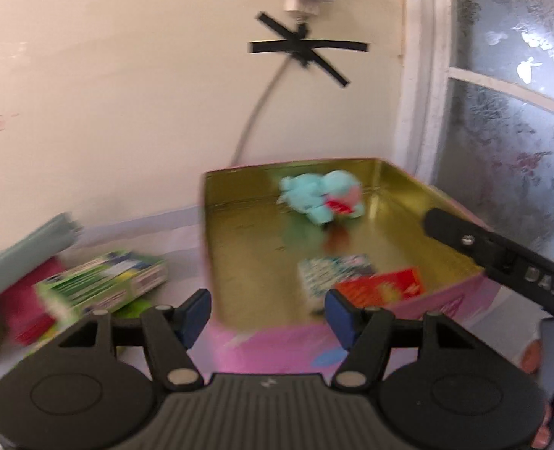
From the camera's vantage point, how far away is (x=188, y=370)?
6.2 centimetres

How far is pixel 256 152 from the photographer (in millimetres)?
430

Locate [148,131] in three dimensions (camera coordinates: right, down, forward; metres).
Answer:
(-0.173, -0.127, 0.346)

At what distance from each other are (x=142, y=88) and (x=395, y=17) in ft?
1.508

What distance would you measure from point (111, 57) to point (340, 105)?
36.1 cm

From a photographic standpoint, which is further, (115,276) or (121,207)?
(121,207)

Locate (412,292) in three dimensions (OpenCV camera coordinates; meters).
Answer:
(0.110, 0.053, 0.208)

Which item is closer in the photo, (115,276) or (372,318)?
(372,318)

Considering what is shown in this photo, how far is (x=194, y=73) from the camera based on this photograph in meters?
0.332

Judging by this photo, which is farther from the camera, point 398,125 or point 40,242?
point 398,125

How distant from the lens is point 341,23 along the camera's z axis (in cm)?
37.0

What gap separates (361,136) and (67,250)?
1.687 ft

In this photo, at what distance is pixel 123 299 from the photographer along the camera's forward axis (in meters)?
0.212

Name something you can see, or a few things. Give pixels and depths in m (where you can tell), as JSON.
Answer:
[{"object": "patterned packet", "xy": [335, 270], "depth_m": 0.249}, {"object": "open gold-lined pink tin", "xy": [259, 258], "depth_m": 0.306}, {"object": "red packet", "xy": [383, 291], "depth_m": 0.208}, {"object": "grey-green folder", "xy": [14, 258]}, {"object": "turquoise plush toy", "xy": [322, 201], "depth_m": 0.348}, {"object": "frosted window", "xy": [522, 136]}]

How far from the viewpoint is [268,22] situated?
0.330 metres

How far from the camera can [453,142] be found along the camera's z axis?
1.482ft

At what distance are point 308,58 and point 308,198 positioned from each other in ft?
0.725

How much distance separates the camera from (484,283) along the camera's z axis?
184 millimetres
